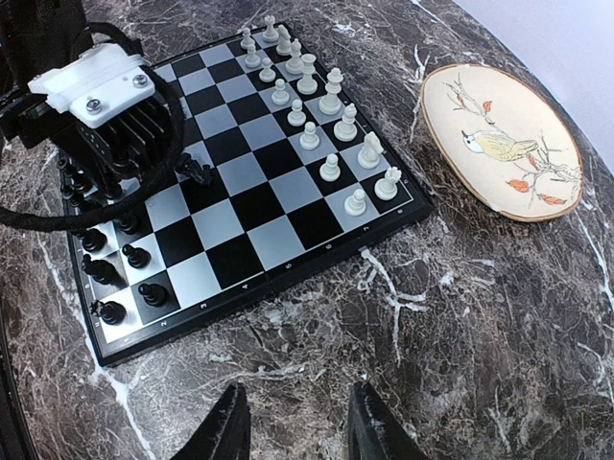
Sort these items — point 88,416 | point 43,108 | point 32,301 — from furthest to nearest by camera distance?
point 32,301 > point 88,416 > point 43,108

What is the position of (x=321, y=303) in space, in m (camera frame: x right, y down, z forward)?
(0.017, 0.052, 0.234)

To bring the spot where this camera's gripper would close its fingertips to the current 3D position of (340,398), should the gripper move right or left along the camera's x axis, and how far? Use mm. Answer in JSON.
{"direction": "right", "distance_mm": 29}

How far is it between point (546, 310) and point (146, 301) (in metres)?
0.328

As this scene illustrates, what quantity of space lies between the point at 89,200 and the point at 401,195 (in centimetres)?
25.4

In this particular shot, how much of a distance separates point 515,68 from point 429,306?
0.372 m

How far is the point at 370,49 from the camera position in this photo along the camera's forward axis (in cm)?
34.5

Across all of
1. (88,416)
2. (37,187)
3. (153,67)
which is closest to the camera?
(88,416)

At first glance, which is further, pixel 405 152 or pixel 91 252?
pixel 405 152

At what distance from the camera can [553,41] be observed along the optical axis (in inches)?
12.45

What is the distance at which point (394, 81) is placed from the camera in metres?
0.323

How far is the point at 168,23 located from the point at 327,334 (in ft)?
1.424

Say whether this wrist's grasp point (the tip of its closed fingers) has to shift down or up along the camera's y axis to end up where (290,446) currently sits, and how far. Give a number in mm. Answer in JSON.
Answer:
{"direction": "down", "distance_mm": 96}

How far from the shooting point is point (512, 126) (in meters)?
0.294

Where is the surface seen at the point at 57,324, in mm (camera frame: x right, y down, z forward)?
(-202, 79, 217)

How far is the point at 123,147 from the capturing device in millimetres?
127

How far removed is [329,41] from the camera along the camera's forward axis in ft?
1.139

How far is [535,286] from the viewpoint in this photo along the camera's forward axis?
9.42 inches

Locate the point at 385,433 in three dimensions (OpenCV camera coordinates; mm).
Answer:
(20, 47, 64)

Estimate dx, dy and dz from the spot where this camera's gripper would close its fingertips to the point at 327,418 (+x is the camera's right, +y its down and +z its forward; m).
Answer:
(0.020, 0.078, 0.108)

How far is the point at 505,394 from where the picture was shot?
0.205 meters

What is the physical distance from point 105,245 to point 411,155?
27.3cm

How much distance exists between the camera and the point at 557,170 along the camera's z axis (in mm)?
274

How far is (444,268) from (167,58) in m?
0.350

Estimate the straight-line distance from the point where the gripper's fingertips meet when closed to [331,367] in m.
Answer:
0.132

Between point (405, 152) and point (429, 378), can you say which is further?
point (405, 152)

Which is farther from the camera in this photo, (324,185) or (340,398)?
(324,185)
